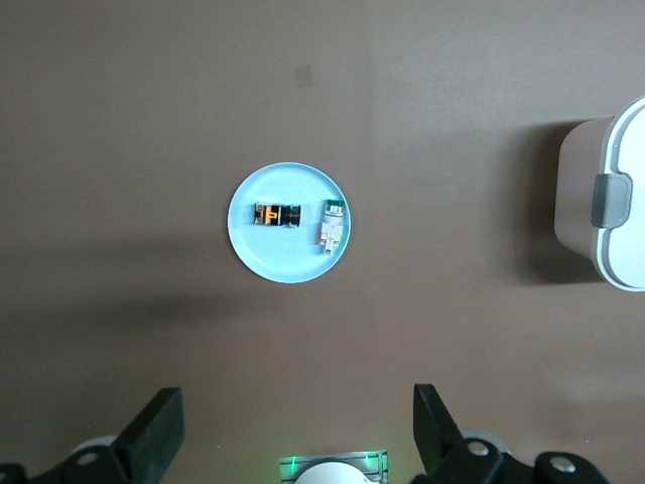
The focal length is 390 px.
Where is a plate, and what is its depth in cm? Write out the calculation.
Location: (283, 254)
Endpoints: (228, 222), (350, 222)
Size in pixels = 350 − 228 = 122 px
Actual size ≈ 18.6 cm
Depth = focal length × actual size / size in pixels = 390 × 18.6 / 122 = 59.5 cm
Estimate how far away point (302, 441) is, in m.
0.69
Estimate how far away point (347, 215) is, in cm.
59.0
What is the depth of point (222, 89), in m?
0.56
